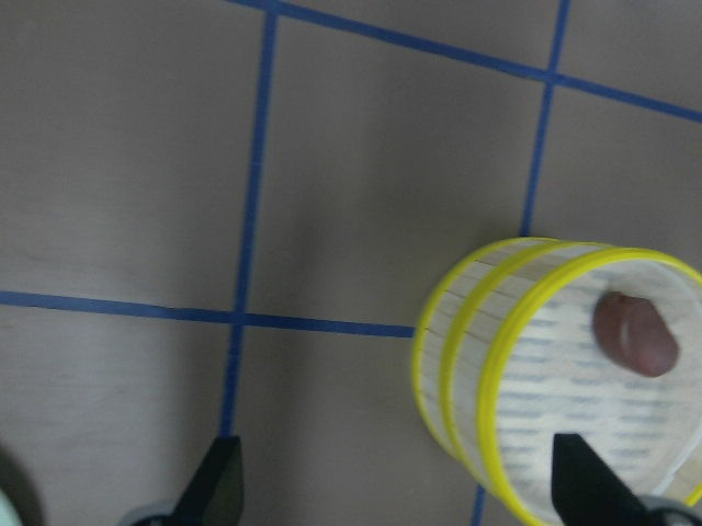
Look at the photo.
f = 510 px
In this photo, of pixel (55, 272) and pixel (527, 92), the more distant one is pixel (527, 92).
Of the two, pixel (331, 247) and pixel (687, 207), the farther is pixel (687, 207).
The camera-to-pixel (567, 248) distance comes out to 368 millimeters.
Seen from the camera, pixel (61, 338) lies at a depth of 369 millimeters.
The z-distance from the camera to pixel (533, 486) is 385 millimeters.
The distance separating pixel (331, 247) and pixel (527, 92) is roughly 218 millimeters.
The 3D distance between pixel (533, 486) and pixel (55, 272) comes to 387 millimeters.
